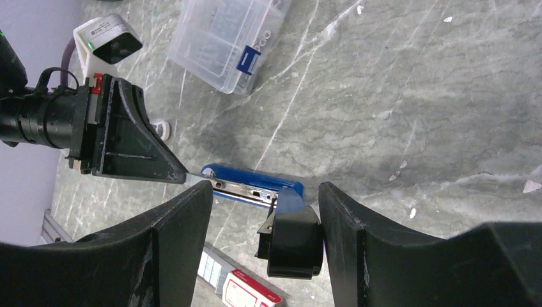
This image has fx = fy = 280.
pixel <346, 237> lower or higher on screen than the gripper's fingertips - Lower
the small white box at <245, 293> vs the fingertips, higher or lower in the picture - Lower
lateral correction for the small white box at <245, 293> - Left: 2.6 cm
